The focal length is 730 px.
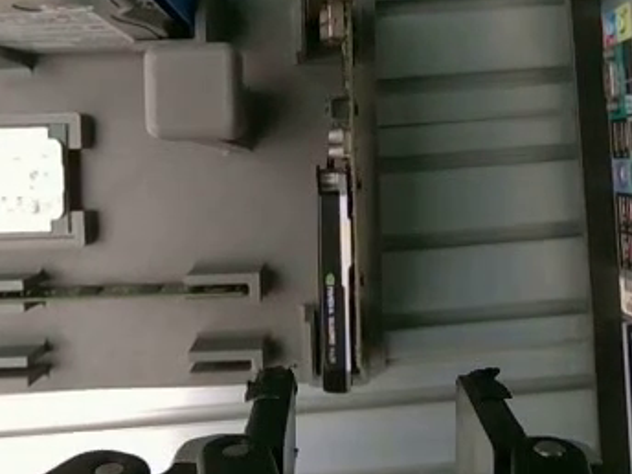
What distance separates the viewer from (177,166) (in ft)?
1.186

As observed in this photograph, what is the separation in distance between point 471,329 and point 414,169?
87 millimetres

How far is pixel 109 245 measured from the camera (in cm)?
36.5

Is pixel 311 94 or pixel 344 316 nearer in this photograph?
pixel 344 316

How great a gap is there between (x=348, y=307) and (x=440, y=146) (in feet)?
0.378

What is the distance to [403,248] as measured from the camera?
14.51 inches

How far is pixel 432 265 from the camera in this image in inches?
14.54

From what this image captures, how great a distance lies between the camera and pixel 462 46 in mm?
358

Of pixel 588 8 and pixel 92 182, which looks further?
pixel 92 182

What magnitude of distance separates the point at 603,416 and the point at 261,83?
0.237 metres

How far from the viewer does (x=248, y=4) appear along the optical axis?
353mm

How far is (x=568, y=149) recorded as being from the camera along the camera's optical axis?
0.361 meters

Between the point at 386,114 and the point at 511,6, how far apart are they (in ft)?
0.275

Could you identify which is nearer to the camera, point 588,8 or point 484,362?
point 588,8

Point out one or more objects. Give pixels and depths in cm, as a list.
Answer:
- gpu [337,225]: 28.6 cm
- holder [191,94]: 21.8 cm

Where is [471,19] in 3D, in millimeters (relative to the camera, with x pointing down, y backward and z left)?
(-110, -356, -79)

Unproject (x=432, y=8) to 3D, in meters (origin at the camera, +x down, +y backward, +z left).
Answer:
(-0.116, -0.356, -0.059)

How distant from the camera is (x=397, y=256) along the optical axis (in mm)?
369
